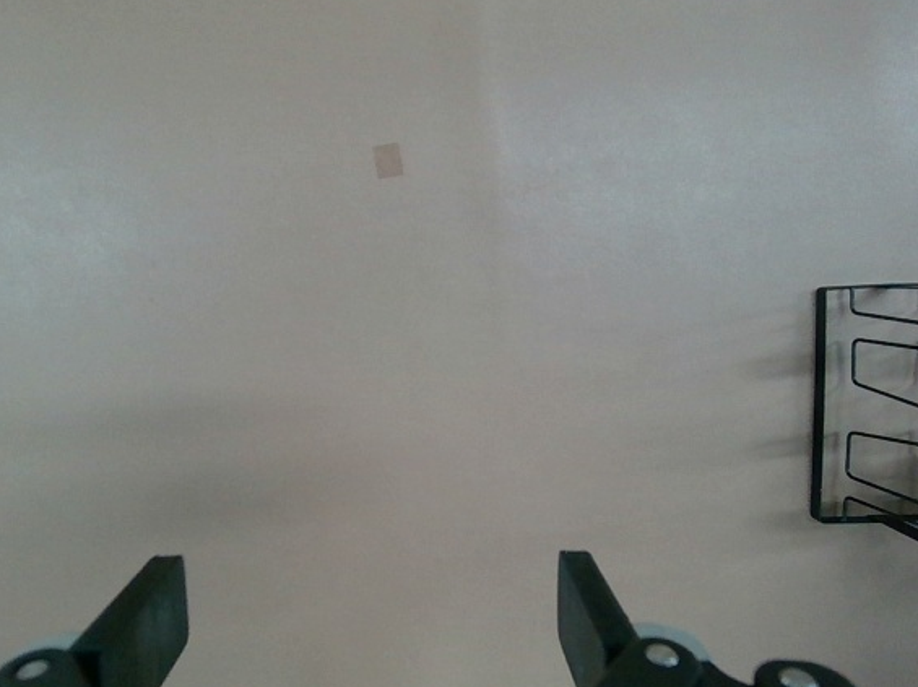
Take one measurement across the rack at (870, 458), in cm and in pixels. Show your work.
Physical size ≈ 22.7 cm
Edge pixels: (870, 285), (870, 522)
Size in the image = 522 − 285 = 237 px
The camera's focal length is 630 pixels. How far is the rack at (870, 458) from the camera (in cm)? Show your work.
Distance = focal length × physical size / size in the image = 630 × 22.7 / 237 = 60.3 cm
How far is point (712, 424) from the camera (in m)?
0.59
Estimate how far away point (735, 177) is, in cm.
57.4
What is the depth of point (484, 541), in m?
0.60
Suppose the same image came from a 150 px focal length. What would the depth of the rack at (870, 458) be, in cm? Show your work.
Distance = focal length × physical size / size in the image = 150 × 22.7 / 237 = 14.4 cm
